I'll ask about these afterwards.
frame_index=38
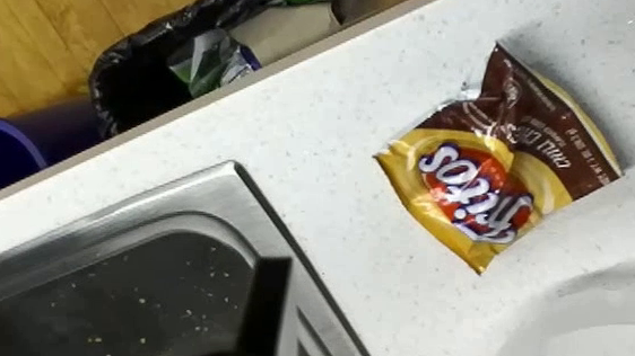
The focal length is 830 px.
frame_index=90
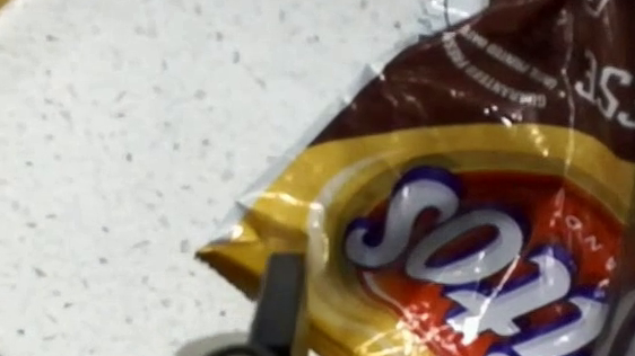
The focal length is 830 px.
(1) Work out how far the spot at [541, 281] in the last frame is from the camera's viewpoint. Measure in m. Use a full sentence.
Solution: Measured from the camera, the spot at [541, 281] in the last frame is 0.15 m away.
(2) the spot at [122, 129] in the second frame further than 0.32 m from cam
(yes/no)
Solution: No
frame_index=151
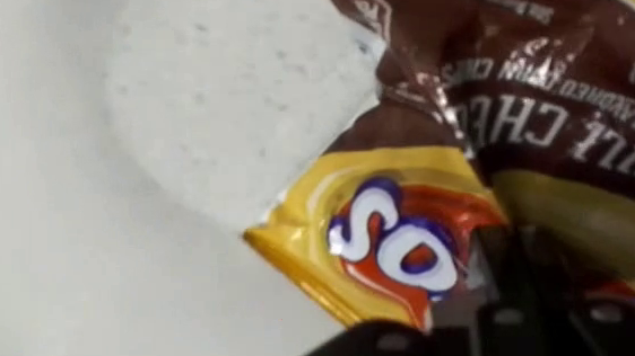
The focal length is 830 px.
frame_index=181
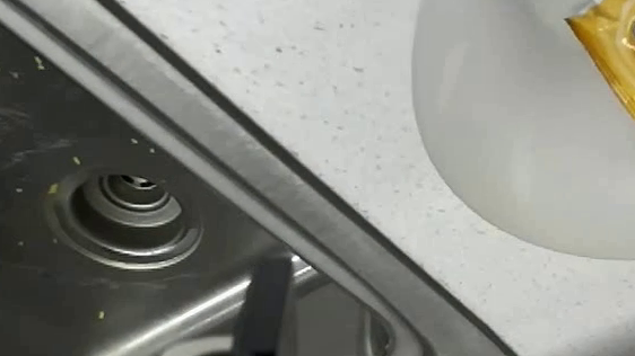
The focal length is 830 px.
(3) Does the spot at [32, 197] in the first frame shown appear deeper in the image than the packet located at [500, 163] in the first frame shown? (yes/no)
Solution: Yes
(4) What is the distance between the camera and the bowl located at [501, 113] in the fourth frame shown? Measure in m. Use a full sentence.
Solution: The distance between the lens and the bowl located at [501, 113] in the fourth frame shown is 0.38 m.
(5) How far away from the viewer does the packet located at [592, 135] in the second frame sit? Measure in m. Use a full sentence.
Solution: In camera coordinates, the packet located at [592, 135] in the second frame has a depth of 0.15 m.
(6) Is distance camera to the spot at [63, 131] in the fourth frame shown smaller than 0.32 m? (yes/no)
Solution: No
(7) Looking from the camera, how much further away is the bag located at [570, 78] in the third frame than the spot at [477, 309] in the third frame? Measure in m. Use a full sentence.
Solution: The bag located at [570, 78] in the third frame sits deeper in the scene than the spot at [477, 309] in the third frame, by 0.03 m.
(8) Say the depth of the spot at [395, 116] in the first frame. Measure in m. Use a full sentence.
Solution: The spot at [395, 116] in the first frame sits 0.55 m from the camera.
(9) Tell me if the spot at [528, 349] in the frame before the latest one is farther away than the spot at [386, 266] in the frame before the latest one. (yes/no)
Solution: No
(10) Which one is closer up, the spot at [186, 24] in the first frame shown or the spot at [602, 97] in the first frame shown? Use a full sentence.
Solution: Comparing the spot at [186, 24] in the first frame shown and the spot at [602, 97] in the first frame shown, the smaller distance from the camera belongs to the spot at [602, 97] in the first frame shown.
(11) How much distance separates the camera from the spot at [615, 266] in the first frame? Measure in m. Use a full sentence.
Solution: The spot at [615, 266] in the first frame has a depth from the camera of 0.57 m.
